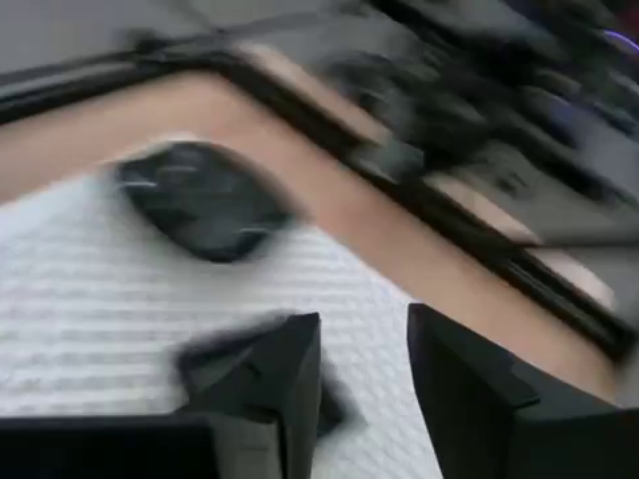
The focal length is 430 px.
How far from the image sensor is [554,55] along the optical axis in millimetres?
404

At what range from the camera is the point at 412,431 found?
22.8 centimetres

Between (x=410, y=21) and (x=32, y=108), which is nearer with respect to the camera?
(x=32, y=108)

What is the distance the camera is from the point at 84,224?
0.23 meters

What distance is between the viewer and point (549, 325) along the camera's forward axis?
0.59 m

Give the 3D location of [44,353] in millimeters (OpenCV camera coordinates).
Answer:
(-118, 49, 183)

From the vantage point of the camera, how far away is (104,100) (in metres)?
0.52

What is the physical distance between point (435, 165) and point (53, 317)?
53.1cm

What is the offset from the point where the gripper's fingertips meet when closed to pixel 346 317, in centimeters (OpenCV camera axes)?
(0.6, 2.8, 15.6)

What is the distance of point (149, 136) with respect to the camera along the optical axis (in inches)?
20.16

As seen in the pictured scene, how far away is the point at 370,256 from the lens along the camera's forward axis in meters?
0.53

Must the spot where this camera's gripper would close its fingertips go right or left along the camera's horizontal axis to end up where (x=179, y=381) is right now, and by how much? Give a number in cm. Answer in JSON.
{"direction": "left", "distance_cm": 7.6}

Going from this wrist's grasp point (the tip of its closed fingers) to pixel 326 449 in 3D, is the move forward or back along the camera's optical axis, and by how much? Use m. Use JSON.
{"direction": "forward", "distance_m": 0.095}

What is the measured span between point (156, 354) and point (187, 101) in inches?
18.40

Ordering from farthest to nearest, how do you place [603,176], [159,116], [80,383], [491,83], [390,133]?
[603,176], [390,133], [159,116], [491,83], [80,383]

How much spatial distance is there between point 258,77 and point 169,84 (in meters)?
0.15

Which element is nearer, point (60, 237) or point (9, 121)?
point (60, 237)

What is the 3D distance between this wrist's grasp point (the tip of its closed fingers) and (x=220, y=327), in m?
0.14

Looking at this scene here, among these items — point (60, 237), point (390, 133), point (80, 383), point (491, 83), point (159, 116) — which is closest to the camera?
point (80, 383)

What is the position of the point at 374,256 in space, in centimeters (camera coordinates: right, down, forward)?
(6.9, 2.1, 53.6)

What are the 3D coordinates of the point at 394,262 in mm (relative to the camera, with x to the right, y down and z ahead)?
(94, 29, 542)

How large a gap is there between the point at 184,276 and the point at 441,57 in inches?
12.75

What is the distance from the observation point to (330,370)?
9.25 inches

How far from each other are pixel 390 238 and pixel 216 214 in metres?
0.36

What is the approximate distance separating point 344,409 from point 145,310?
113 millimetres

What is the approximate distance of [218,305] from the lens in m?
0.24

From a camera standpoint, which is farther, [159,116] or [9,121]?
[159,116]
